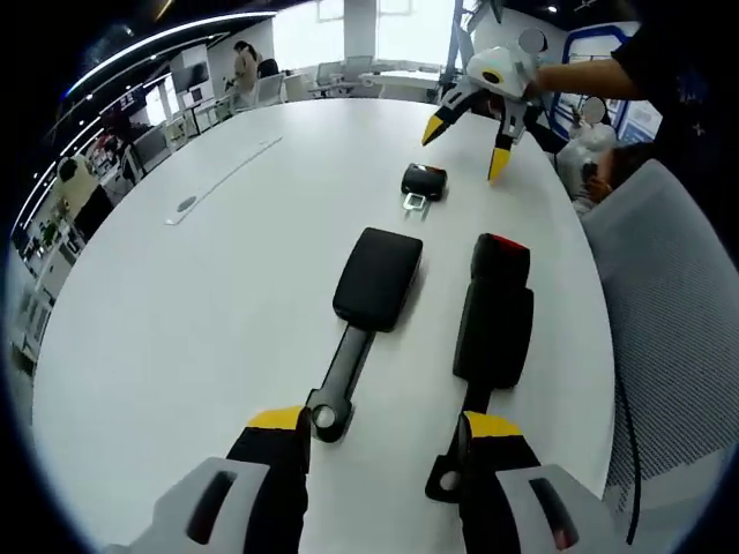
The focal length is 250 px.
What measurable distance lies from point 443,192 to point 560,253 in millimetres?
157

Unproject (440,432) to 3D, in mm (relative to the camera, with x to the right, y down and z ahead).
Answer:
(39, 90, 135)

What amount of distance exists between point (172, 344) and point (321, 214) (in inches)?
7.90

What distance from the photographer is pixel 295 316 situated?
0.18 metres

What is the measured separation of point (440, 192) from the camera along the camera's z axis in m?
0.26

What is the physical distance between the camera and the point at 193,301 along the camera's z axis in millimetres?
185

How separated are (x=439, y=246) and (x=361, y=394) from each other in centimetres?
14.5

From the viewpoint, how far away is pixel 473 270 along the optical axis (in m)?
0.20

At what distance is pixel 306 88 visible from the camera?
2.24 meters

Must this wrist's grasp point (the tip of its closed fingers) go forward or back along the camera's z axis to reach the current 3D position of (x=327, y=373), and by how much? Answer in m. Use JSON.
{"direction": "forward", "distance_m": 0.035}

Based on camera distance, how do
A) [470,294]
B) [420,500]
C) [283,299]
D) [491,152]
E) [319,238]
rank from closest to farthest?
1. [420,500]
2. [470,294]
3. [283,299]
4. [319,238]
5. [491,152]

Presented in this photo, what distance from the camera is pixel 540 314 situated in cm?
18.1

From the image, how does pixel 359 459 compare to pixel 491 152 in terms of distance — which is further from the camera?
pixel 491 152

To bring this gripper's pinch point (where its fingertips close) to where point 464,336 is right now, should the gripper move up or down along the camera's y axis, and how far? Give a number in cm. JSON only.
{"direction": "up", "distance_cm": 3.0}

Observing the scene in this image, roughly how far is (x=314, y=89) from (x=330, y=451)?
333.0cm

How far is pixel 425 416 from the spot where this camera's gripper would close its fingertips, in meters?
0.04

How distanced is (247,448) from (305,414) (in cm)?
3.4

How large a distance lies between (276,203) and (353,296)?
6.91 inches

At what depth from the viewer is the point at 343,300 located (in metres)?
0.17

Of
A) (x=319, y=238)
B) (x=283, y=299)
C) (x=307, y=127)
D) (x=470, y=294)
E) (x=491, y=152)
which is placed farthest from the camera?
(x=307, y=127)

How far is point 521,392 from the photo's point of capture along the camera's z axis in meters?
0.15

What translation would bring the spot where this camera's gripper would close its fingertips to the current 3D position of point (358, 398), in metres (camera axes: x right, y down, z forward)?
(-0.018, 0.011, 0.033)

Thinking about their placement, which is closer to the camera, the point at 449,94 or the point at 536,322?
the point at 536,322

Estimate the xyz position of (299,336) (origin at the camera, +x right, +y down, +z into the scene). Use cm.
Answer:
(-5.9, 3.2, 17.1)

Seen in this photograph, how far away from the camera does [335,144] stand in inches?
13.54

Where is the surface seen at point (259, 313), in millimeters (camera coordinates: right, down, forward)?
(-98, 17, 180)
